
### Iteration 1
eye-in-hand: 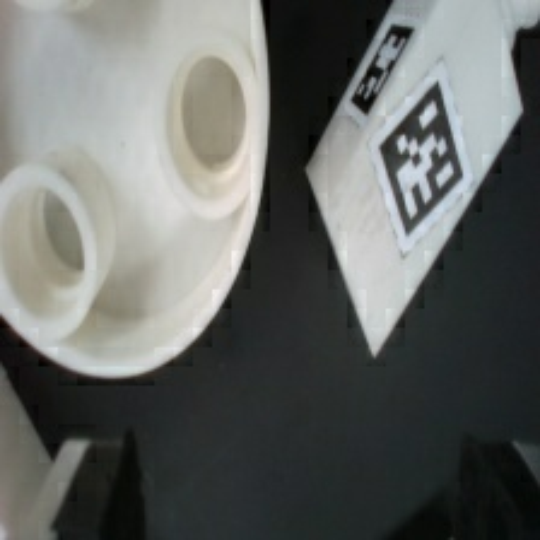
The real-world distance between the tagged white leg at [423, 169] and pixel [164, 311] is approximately 3.7 in.

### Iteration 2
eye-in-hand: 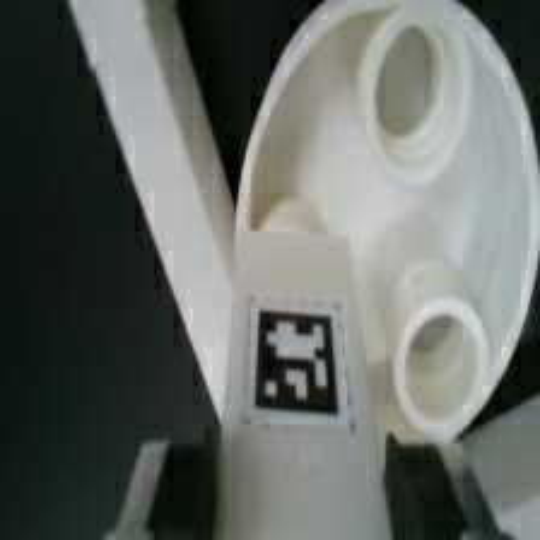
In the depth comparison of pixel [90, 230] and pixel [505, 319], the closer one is pixel [505, 319].
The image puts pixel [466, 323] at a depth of 5.9 in.

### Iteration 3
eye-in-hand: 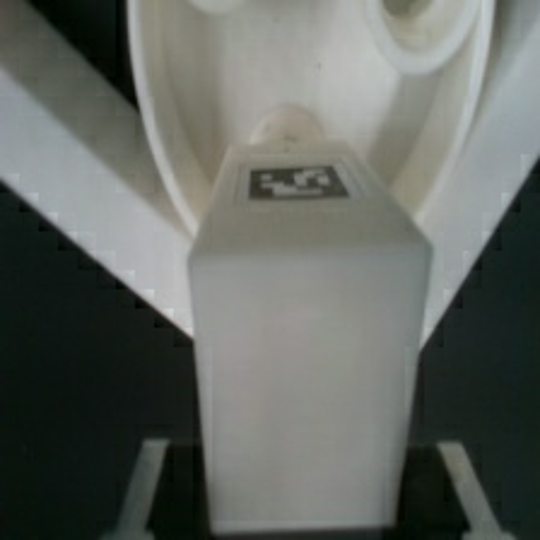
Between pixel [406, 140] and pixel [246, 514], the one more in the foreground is pixel [246, 514].

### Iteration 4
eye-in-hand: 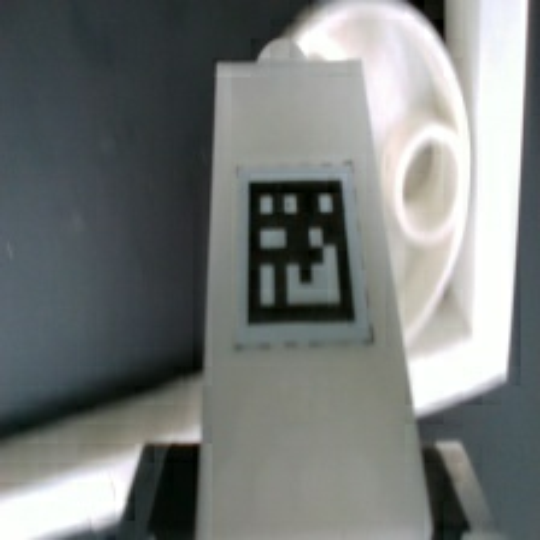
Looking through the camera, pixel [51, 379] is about 8.4 in away.

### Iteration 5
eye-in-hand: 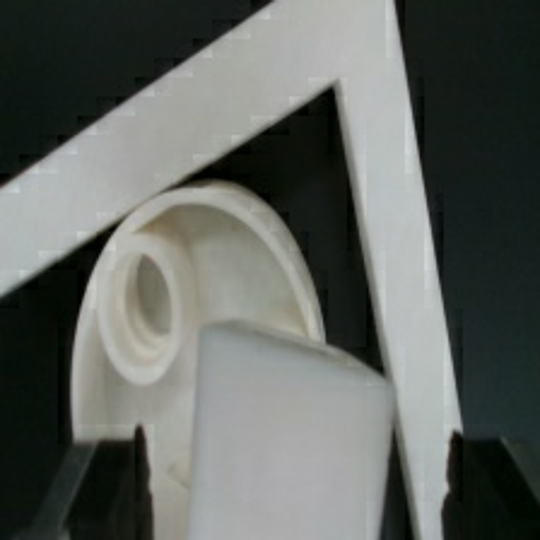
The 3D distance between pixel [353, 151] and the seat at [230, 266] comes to 2.3 in.
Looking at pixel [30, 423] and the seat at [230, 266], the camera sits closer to the seat at [230, 266].
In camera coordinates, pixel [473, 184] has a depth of 6.0 in.

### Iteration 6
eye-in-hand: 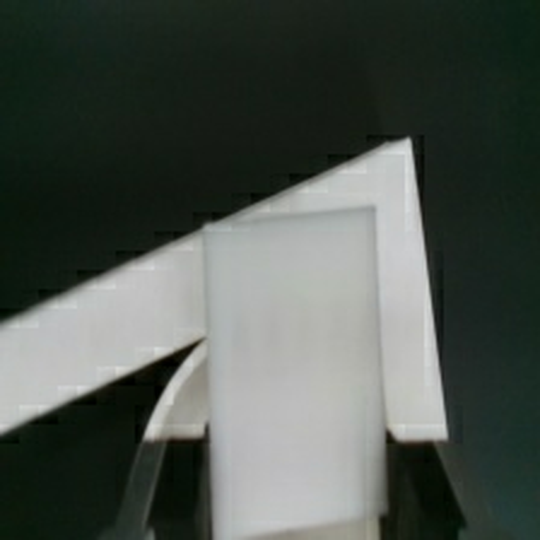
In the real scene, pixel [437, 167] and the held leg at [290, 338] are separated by 4.3 in, point to point.
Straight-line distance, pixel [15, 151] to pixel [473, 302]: 7.9 in.
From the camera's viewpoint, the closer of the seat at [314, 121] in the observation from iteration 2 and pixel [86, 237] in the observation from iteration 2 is the seat at [314, 121] in the observation from iteration 2.
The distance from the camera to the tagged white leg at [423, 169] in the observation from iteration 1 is 4.6 in.
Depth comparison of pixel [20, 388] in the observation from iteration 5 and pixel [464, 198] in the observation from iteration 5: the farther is pixel [20, 388] in the observation from iteration 5.
